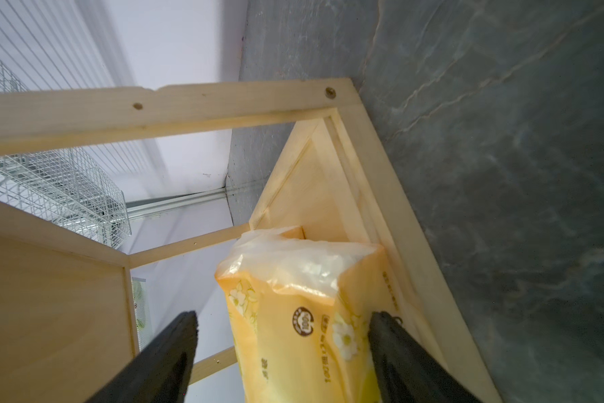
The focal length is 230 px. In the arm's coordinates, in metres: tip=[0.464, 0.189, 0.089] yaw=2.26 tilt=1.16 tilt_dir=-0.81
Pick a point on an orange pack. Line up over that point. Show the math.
Orange pack: at (305, 334)
Going straight down, the gripper lands at: (305, 317)
Gap right in the picture: about 0.003 m
Gap up in the picture: about -0.008 m
Picture right, in the arm's axes = (cos(yaw), sin(yaw)) = (cos(2.26), sin(2.26)) = (-0.636, 0.772)
Picture up, in the arm's axes = (-sin(yaw), cos(yaw)) = (-0.772, -0.636)
Move = gap right * picture right + gap up * picture up = 0.003 * (-0.636, 0.772) + (-0.008) * (-0.772, -0.636) = (0.004, 0.007) m
New position = tip + move = (0.464, 0.189) + (0.004, 0.007) = (0.468, 0.196) m
Distance to move = sqrt(0.004^2 + 0.007^2) = 0.008 m
Lined up before moving (within 0.02 m)? 0.008 < 0.02, so yes
